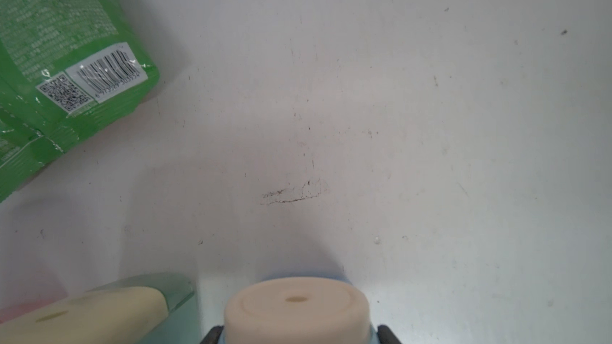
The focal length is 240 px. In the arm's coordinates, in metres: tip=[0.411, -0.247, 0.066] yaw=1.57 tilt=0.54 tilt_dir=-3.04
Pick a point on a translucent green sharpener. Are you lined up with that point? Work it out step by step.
Translucent green sharpener: pixel (78, 341)
Going straight down, the gripper lands at: (290, 289)
Gap right in the picture ≈ -0.067 m
Gap up in the picture ≈ 0.005 m, after correcting for the viewing angle (in raw pixels, the point is below the landing spot)
Picture right, in the arm's axes = (cos(yaw), sin(yaw)) = (cos(1.57), sin(1.57)) = (0.001, 1.000)
Picture up, in the arm's axes = (-sin(yaw), cos(yaw)) = (-1.000, 0.001)
Move = gap right · picture right + gap up · picture up = -0.067 · (0.001, 1.000) + 0.005 · (-1.000, 0.001) = (-0.005, -0.067) m
Target = tip + move = (0.411, -0.247) + (-0.005, -0.067) = (0.406, -0.314) m
Length of the move = √((-0.005)² + (-0.067)²) = 0.067 m
Lined up (within 0.02 m)? 0.067 ≥ 0.02, so no
